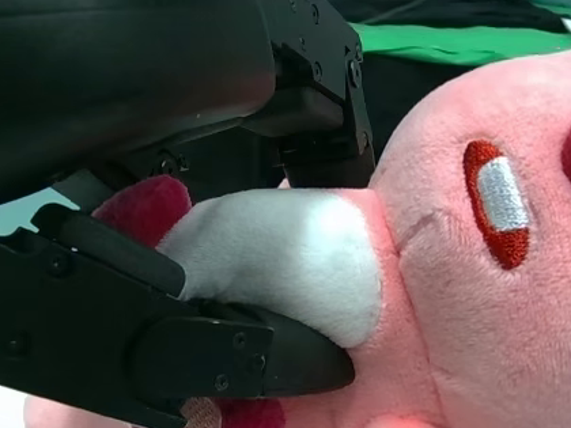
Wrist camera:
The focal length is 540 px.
Please identify which of the spot at (x=431, y=275) and the spot at (x=104, y=290) is nearest the camera. Return JSON.
=> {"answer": "spot at (x=104, y=290)"}
If you measured from the camera, would the spot at (x=89, y=279) or the spot at (x=290, y=201) be closer? Return JSON.
=> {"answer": "spot at (x=89, y=279)"}
Compare the spot at (x=184, y=55) with the spot at (x=449, y=144): which one is closer to the camera? Return JSON.
=> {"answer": "spot at (x=184, y=55)"}
From the camera, how far is the spot at (x=427, y=219)? Answer in mm. Return JSON.
=> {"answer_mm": 109}
Compute the norm of the vector from the spot at (x=104, y=290) to the spot at (x=431, y=275). Answer in mm. Return JSON.
=> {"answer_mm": 63}
If I drew a straight line from the spot at (x=290, y=201) to the spot at (x=449, y=144), how long would it be? Answer in mm. Return JSON.
=> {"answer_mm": 36}
Give the 3D distance separating the spot at (x=184, y=55) and the spot at (x=89, y=279). Answer in mm. Return JSON.
=> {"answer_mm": 40}
